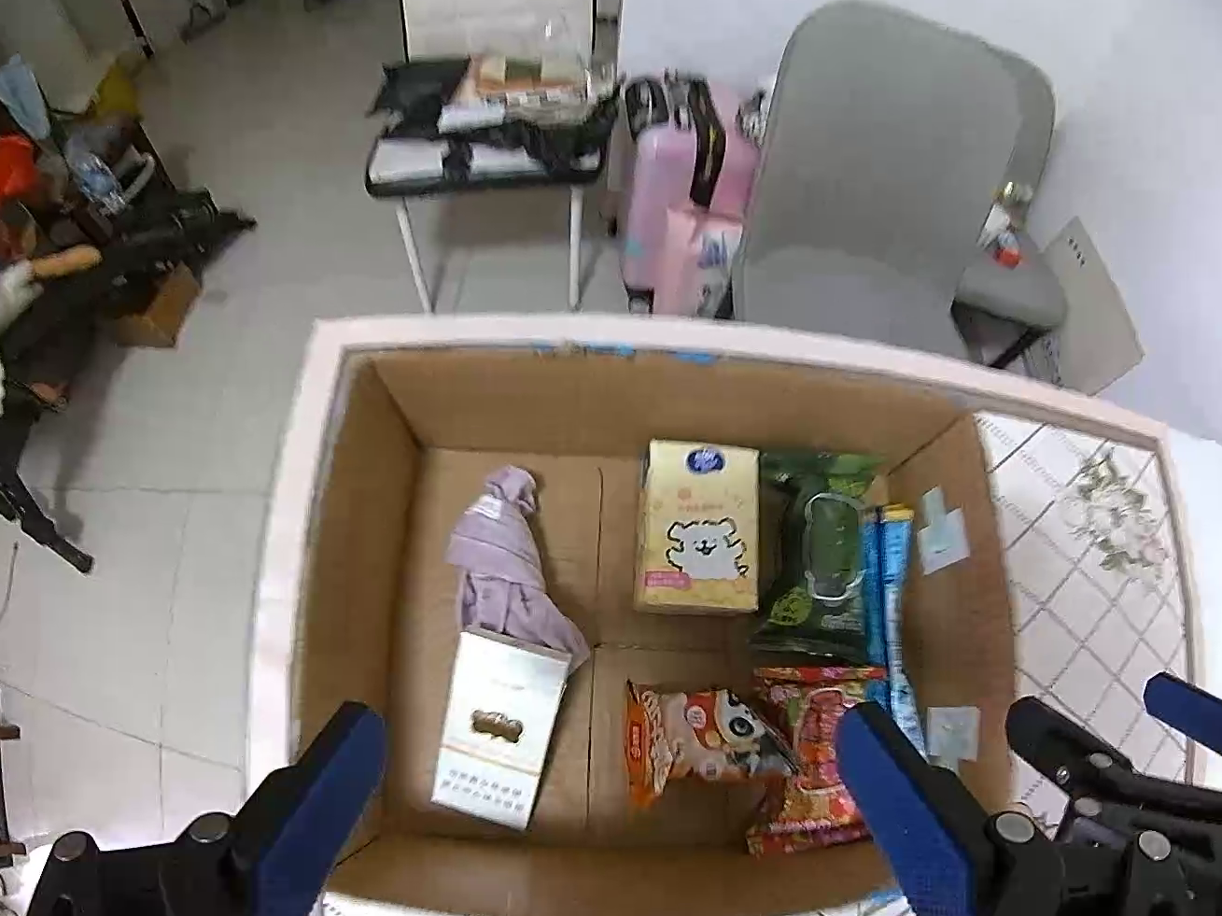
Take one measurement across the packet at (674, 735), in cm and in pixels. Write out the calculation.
Real span: about 7.1 cm
Opposite edges: (626, 746), (760, 718)
Span in the image = sqrt((760 - 626)^2 + (746 - 718)^2) = 137 px
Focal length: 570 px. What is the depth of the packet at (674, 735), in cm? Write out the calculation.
Distance = focal length * real span / span in the image = 570 * 7.1 / 137 = 29.5 cm
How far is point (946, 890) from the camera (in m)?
0.062
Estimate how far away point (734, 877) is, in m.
0.239
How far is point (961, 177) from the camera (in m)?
0.594
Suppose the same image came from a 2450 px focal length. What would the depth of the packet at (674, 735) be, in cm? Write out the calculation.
Distance = focal length * real span / span in the image = 2450 * 7.1 / 137 = 127.0 cm
